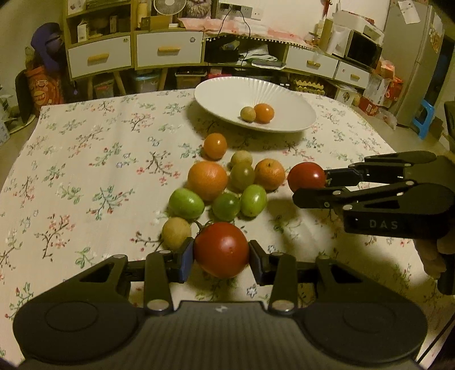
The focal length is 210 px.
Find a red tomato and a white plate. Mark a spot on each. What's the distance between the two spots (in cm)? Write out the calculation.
Red tomato: pixel (220, 249), depth ≈ 12.8 cm
White plate: pixel (223, 96), depth ≈ 35.7 cm
Offset across the image ≈ 21.2 cm
Depth offset = 35.7 - 12.8 = 22.9 cm
Straight-line distance = sqrt(offset across the image^2 + depth offset^2) = sqrt(21.2^2 + 22.9^2) = 31.2 cm
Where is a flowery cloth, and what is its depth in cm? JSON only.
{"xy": [89, 186], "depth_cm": 21.3}
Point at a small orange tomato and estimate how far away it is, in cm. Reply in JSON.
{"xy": [264, 112], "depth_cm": 32.0}
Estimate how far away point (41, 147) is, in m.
0.251
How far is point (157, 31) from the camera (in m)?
0.812
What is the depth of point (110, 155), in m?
0.252
